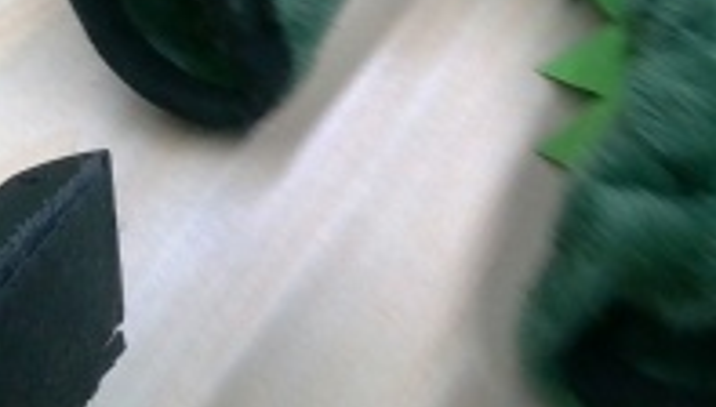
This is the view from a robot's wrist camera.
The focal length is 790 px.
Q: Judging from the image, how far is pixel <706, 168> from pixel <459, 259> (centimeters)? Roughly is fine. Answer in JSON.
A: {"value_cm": 4}
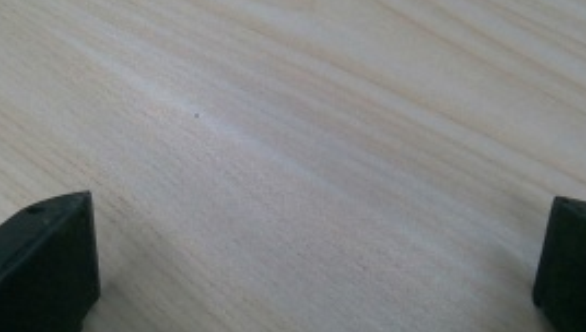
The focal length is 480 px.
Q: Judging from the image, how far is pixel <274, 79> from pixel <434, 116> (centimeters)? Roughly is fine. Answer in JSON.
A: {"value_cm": 4}
